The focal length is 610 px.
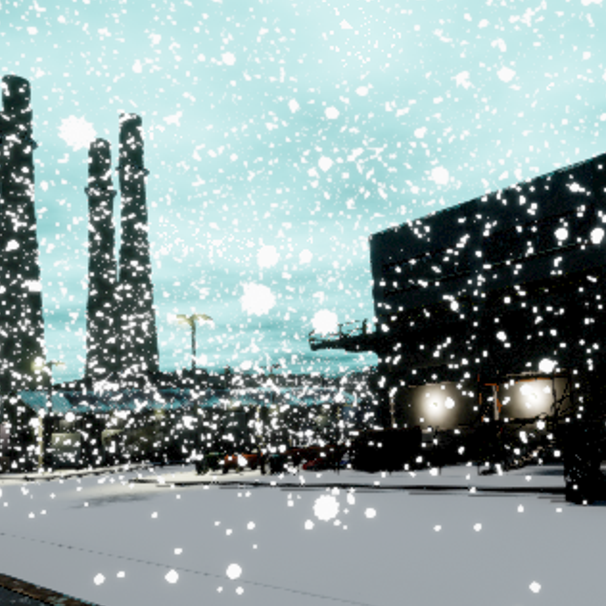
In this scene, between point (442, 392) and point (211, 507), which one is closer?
point (211, 507)

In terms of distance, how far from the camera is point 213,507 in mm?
24204

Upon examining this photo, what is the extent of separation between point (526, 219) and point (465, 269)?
4835mm

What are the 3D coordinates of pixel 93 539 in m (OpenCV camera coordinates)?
(-5.99, 7.07, 19.14)

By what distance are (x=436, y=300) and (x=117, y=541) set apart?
947 inches

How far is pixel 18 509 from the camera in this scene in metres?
31.2

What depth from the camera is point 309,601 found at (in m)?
8.95

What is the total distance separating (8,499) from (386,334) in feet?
75.6

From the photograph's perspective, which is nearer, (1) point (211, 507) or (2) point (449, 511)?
(2) point (449, 511)

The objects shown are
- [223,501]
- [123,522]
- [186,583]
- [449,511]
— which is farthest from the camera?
[223,501]

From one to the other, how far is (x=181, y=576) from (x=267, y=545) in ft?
12.6

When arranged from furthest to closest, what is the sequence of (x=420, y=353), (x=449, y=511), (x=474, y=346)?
1. (x=420, y=353)
2. (x=474, y=346)
3. (x=449, y=511)

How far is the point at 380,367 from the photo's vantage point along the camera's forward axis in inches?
1572

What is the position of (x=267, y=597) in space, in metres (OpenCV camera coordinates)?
(-0.51, 4.60, 9.48)

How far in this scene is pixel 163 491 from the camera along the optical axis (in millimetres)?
33037

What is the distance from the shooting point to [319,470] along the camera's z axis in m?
35.3

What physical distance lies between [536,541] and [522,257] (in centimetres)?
2290

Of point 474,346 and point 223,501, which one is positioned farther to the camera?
point 474,346

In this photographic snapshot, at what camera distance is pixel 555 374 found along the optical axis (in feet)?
98.5

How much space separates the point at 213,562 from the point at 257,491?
14.8m

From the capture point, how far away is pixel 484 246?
34641mm

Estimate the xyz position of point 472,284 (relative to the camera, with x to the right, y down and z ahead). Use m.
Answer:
(9.98, -1.02, 34.70)

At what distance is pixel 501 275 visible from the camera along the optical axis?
33.4m
